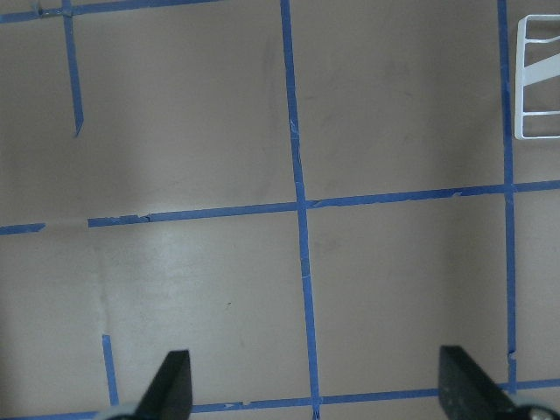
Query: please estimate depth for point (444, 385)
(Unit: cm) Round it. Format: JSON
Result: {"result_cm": 14}
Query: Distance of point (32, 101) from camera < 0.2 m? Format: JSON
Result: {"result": false}
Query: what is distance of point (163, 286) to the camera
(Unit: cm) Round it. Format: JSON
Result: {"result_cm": 49}
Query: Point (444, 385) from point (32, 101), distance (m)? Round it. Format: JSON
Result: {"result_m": 0.51}
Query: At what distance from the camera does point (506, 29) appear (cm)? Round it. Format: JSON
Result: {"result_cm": 45}
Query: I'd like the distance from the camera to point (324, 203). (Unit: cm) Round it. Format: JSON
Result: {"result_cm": 47}
